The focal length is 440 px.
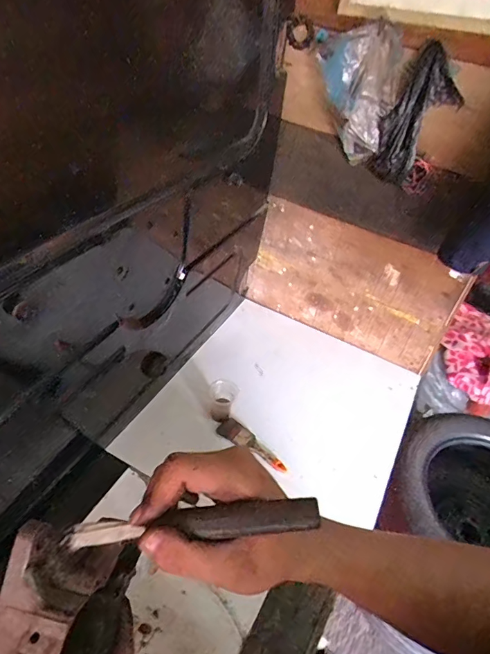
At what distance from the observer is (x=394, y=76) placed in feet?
2.65

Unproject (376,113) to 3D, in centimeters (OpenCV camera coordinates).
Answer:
(25.5, -41.4, 85.0)

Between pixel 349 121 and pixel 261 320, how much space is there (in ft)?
1.95

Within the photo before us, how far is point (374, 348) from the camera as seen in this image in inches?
47.76

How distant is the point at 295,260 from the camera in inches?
46.80

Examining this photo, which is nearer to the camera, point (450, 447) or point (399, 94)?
point (399, 94)

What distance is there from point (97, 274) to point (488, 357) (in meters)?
1.60

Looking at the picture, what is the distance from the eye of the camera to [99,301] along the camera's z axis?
890 mm

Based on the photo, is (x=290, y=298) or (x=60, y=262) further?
(x=290, y=298)

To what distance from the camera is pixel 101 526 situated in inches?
10.80

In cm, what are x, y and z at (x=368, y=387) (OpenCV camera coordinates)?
(34.0, 16.7, 120.1)

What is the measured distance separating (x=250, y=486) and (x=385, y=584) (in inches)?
6.11

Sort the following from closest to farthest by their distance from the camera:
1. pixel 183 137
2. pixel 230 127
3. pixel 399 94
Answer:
pixel 399 94 < pixel 230 127 < pixel 183 137

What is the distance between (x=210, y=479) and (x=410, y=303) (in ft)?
3.11

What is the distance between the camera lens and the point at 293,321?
129.6 centimetres

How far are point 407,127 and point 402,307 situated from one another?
43.1 centimetres

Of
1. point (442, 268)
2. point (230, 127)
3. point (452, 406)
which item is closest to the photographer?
point (442, 268)

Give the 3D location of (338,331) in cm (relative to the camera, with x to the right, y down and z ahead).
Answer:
(26.6, 1.3, 124.8)

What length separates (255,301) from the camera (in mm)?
1319

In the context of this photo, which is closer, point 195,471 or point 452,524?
point 195,471

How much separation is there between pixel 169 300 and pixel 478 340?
1428 millimetres

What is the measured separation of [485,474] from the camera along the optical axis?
4.207ft

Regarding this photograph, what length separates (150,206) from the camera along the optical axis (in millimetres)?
808
